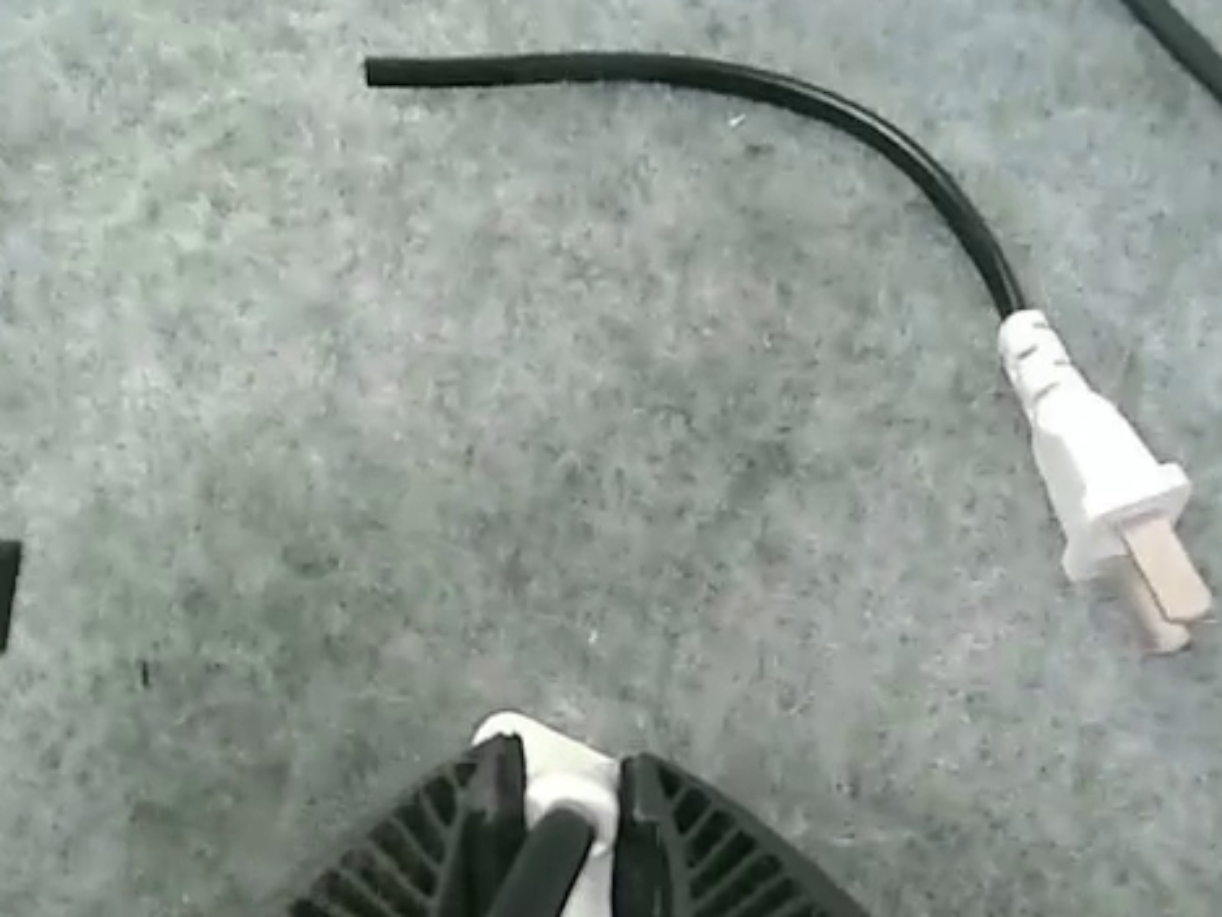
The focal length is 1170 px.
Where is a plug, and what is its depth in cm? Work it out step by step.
Location: (1116, 498)
Opposite edges: (1047, 495), (1160, 462)
Size in pixels = sqrt((1160 - 1047)**2 + (495 - 462)**2) = 118 px
Actual size ~ 1.6 cm
Distance from the camera = focal length * actual size / size in pixels = 1170 * 1.6 / 118 = 15.9 cm
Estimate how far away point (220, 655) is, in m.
0.17
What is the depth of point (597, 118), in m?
0.19
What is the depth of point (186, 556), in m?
0.17
